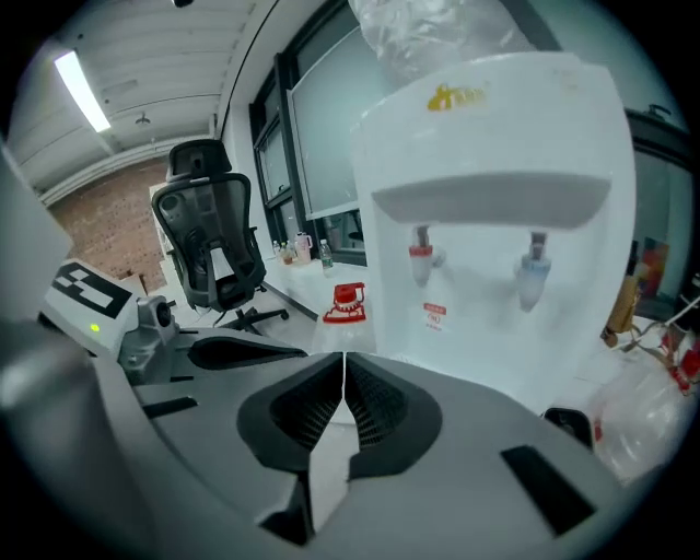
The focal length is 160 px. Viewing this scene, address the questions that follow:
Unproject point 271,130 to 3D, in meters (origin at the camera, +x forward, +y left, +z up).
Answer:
(1.325, 0.834, 1.563)

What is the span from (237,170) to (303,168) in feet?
3.785

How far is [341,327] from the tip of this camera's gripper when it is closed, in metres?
0.332

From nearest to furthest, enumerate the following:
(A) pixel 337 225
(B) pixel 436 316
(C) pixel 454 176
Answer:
(C) pixel 454 176 → (B) pixel 436 316 → (A) pixel 337 225

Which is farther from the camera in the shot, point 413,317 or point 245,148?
point 245,148

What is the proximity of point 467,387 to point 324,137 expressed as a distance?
139.1 cm

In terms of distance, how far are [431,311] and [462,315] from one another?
1.80 inches

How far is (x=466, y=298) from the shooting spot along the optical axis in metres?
0.185

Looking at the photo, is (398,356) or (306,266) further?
(306,266)

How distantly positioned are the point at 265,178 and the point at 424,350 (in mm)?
2402

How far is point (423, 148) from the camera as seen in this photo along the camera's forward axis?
0.129m

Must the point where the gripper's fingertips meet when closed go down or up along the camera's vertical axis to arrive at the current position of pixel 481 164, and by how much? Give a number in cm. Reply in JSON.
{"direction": "up", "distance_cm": 14.7}

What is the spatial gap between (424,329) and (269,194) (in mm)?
2270

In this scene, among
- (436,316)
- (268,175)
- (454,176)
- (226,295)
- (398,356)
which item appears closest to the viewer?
(454,176)

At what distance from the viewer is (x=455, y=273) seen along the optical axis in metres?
0.188

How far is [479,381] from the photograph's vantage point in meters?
0.193

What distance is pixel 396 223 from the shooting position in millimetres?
214

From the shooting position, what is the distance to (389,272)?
239 mm

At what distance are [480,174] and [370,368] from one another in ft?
0.562

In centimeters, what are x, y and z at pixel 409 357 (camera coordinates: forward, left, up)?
(29.3, -11.6, -15.7)

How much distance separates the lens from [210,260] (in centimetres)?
69.9

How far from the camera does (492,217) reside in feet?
0.431

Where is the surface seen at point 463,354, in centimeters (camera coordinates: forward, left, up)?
(20.7, -17.1, -11.8)

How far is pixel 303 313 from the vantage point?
1.350 m

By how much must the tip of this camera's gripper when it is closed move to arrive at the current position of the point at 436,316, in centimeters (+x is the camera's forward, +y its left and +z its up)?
(12.0, -13.7, -0.7)

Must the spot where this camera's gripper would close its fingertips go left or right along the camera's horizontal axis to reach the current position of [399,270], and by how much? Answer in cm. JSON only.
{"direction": "right", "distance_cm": 8.0}

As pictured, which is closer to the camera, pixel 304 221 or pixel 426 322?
pixel 426 322
